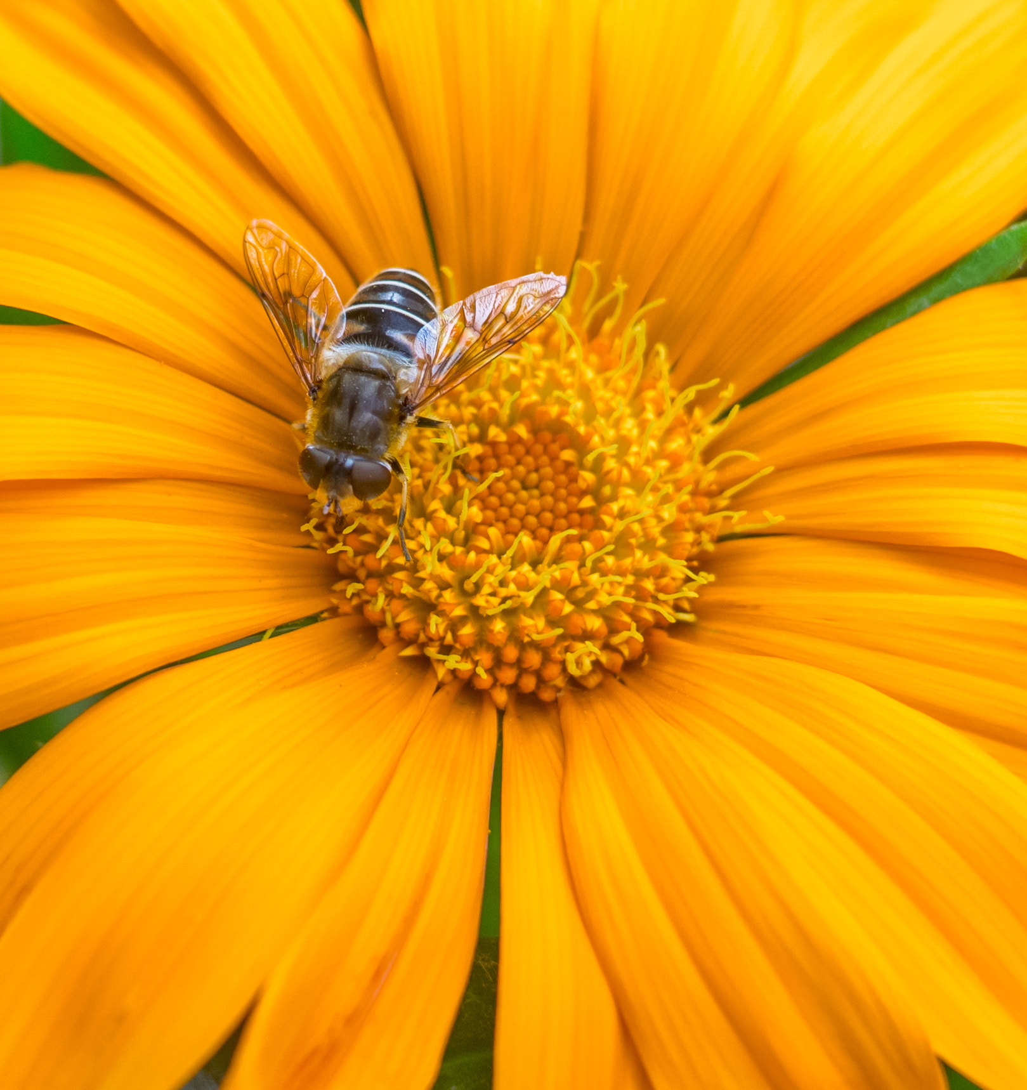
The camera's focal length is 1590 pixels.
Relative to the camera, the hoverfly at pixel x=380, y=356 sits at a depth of 2.8 inches.
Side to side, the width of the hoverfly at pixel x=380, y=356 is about 0.5 inches.
